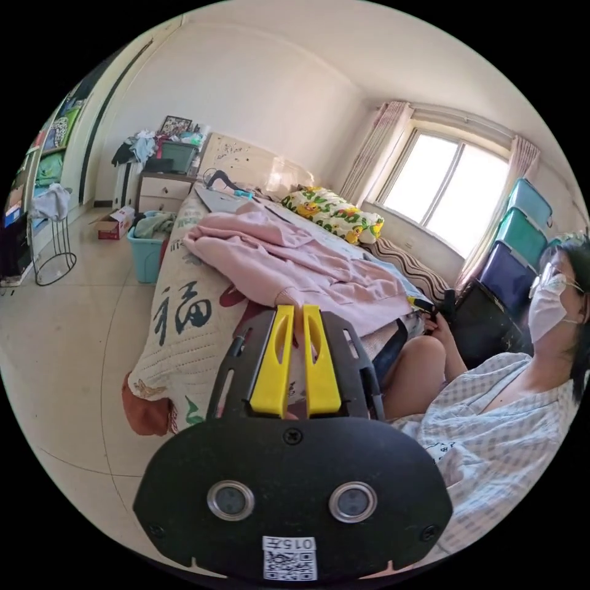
sensor-to-point at x=207, y=207 distance: 0.84 metres
camera-to-point at x=353, y=214 distance: 1.89 metres
sensor-to-point at x=332, y=221 distance: 1.91 metres
the point at x=386, y=211 distance from lens: 2.29 metres
the point at x=326, y=158 distance from the point at x=353, y=214: 1.80 metres
the point at x=198, y=163 camera range: 1.65 metres
